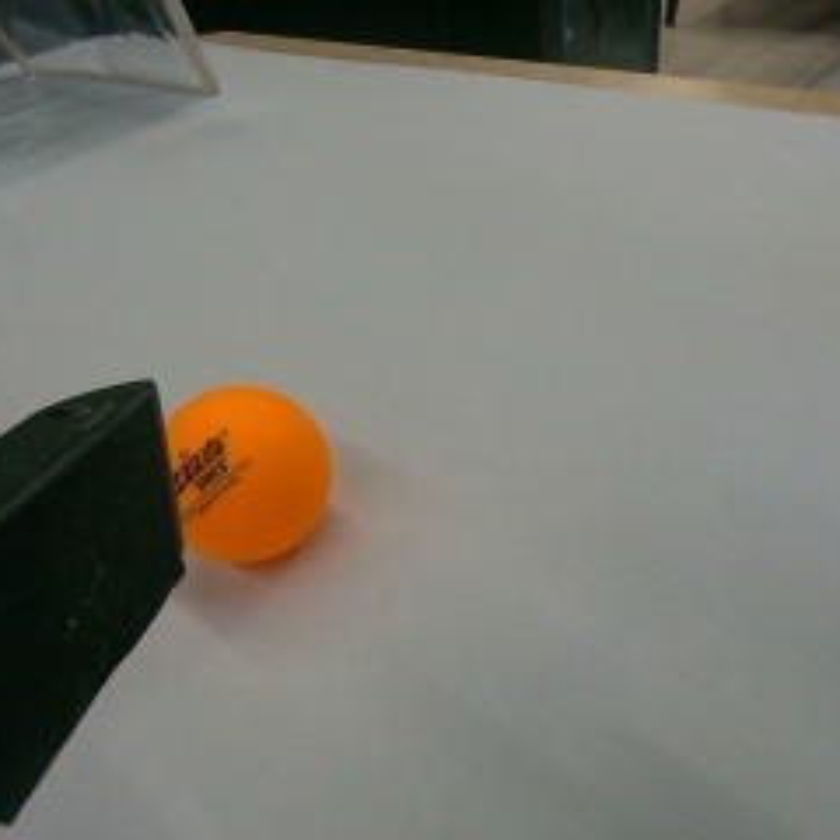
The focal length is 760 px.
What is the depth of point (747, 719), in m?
0.141
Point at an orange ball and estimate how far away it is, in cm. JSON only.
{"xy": [246, 446], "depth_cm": 15.7}
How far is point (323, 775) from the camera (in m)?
0.138
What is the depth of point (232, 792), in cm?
13.7
